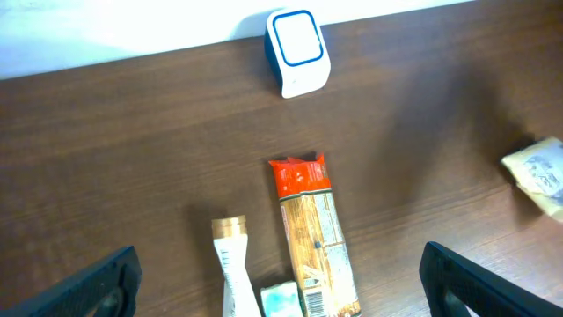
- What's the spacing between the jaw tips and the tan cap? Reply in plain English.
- About 30.8 cm straight-line.
